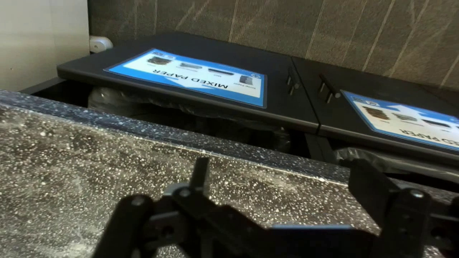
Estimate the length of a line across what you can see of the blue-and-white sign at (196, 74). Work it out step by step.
True size ≈ 28.2 cm
Endpoints: (129, 60), (265, 90)
Size in pixels = √((265 - 129)² + (90 - 60)²) = 139 px
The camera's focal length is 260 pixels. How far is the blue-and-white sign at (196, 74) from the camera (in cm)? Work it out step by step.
Distance from the camera = focal length × true size / size in pixels = 260 × 28.2 / 139 = 52.7 cm
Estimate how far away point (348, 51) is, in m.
0.976
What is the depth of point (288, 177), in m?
0.275
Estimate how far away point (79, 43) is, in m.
1.020
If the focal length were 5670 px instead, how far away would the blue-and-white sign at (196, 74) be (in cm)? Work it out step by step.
Distance from the camera = focal length × true size / size in pixels = 5670 × 28.2 / 139 = 1150.3 cm
